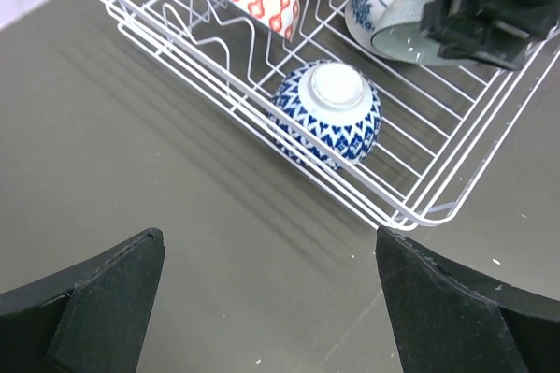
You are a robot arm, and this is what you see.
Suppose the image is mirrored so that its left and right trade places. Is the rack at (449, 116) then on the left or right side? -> left
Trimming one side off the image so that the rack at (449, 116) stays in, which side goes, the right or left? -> left
